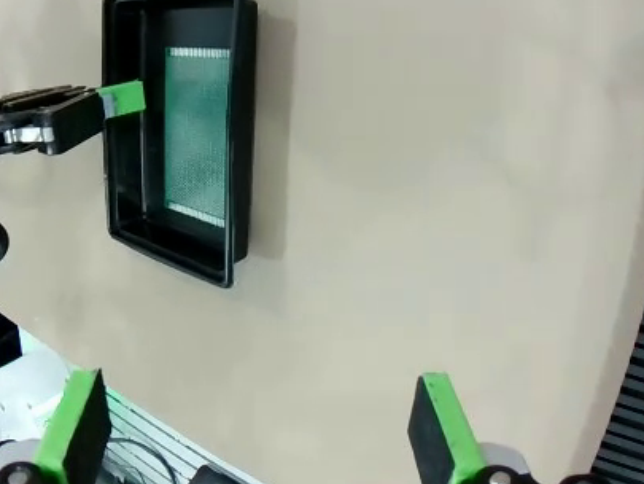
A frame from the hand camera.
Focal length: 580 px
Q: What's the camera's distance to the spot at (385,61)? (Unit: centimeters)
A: 29.4 centimeters or so.
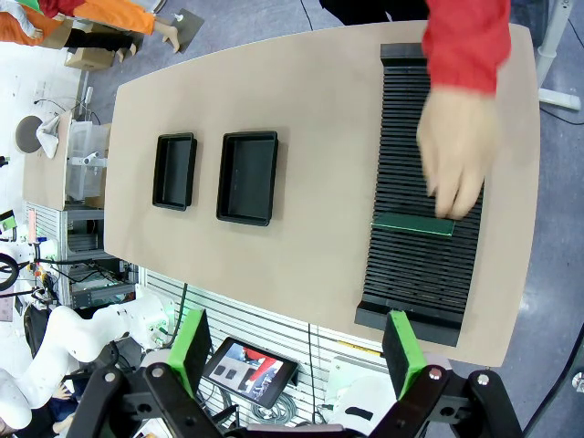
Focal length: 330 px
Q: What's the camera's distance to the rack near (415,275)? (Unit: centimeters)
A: 50.4 centimeters or so.
